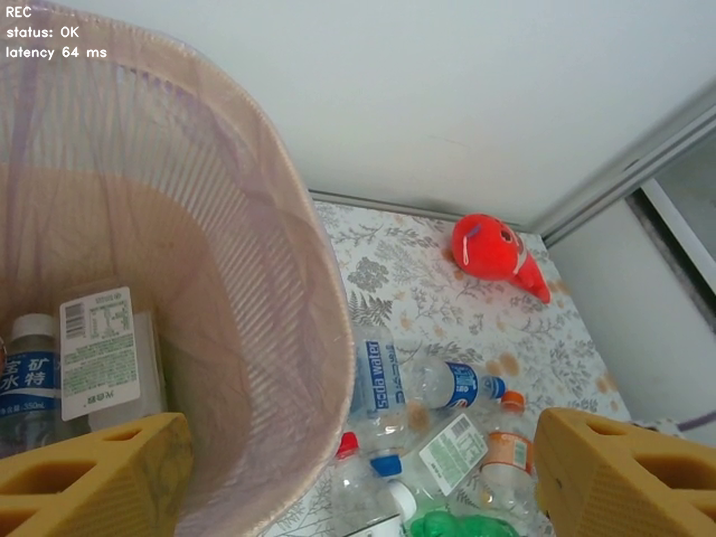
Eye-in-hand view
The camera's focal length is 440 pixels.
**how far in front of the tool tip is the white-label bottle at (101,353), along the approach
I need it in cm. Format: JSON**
{"estimate_cm": 19.0}

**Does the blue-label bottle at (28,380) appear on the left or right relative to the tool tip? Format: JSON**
{"estimate": "left"}

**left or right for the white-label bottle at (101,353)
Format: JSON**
{"estimate": "left"}

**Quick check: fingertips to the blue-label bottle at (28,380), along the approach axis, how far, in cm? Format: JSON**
{"estimate_cm": 17.8}

